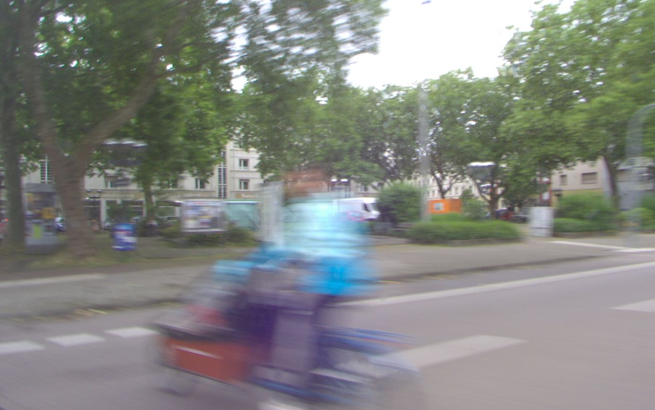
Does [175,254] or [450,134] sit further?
[450,134]

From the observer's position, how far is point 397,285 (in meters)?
10.7

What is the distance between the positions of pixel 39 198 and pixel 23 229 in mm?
3997

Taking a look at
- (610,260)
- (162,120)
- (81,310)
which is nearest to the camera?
(81,310)

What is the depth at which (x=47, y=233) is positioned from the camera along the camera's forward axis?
61.4 feet

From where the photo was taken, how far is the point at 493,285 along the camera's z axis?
1034cm

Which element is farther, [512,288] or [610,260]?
[610,260]

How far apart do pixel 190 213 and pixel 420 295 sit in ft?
30.4

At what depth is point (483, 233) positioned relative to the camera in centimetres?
1945

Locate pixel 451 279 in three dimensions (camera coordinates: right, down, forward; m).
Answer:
(3.20, 1.86, 11.47)

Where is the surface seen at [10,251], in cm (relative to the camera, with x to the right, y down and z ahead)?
(-1385, 196, 2031)

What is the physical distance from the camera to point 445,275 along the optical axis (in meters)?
11.9

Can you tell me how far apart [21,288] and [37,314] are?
2.94 metres

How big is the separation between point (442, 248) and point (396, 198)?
9.10 m

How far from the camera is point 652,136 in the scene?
30242 millimetres

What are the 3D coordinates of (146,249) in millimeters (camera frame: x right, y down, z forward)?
(-7472, 1776, 18912)

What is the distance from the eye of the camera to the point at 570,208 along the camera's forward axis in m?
24.8

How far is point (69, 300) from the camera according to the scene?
872 cm

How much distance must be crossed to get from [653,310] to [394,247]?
39.3ft

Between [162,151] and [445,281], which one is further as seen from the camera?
[162,151]

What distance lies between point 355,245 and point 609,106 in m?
37.7

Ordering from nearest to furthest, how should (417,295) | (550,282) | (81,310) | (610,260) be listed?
(81,310) < (417,295) < (550,282) < (610,260)

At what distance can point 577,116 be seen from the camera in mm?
35288
